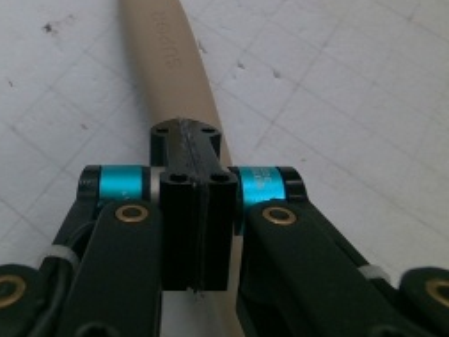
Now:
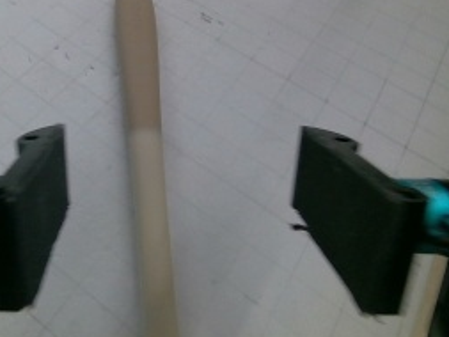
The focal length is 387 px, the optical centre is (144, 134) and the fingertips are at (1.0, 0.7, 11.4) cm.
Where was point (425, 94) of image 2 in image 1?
out of view
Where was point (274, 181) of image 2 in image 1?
out of view
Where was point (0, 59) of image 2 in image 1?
[106, 52]
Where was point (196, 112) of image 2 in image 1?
[401, 136]
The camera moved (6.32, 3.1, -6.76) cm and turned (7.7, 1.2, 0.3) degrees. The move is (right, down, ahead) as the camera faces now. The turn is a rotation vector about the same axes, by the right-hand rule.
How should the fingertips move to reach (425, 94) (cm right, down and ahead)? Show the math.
Same point in image 1: out of view, so can't triangulate
Estimated depth ≈ 22.7 cm
Right of the camera ≈ 16.7 cm
Down from the camera ≈ -2.4 cm
From the fingertips = (right, down, depth) - fingertips = (16.7, -2.4, 22.7) - (1.0, 0.7, 11.4) = (15.7, -3.1, 11.3) cm
Between the fingers? no
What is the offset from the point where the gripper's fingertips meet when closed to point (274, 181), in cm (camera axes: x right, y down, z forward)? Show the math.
Same point in image 1: out of view, so can't triangulate
Estimated depth ≈ 19.1 cm
Right of the camera = (x - centre x) · depth / focal length = (274 - 144) · 19.1 / 387 = 6.4 cm
Down from the camera = (y - centre y) · depth / focal length = (181 - 134) · 19.1 / 387 = 2.3 cm
From the fingertips = (right, down, depth) - fingertips = (6.4, 2.3, 19.1) - (1.0, 0.7, 11.4) = (5.4, 1.6, 7.7) cm
Between the fingers? no
